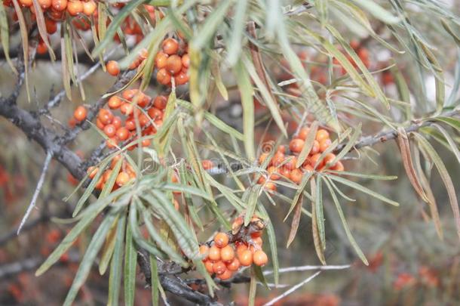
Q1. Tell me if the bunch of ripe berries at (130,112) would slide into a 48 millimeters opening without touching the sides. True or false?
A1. true

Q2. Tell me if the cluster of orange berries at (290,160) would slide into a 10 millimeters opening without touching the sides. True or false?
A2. false

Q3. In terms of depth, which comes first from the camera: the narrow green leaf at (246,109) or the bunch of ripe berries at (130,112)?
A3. Should be the narrow green leaf.

